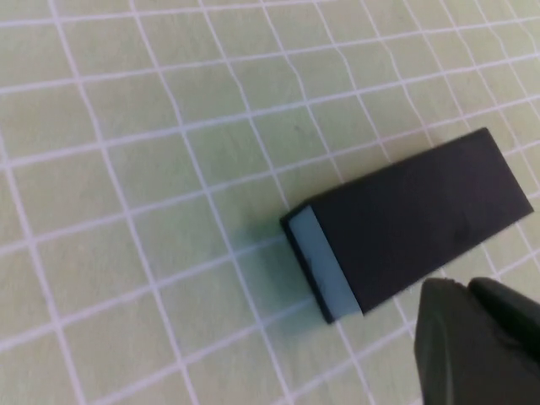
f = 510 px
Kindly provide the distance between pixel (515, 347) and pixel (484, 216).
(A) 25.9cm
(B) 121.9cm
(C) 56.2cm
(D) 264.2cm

A

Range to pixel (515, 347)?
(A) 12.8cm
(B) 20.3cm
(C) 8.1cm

C

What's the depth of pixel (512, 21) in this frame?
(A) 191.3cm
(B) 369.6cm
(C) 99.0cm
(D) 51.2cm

D

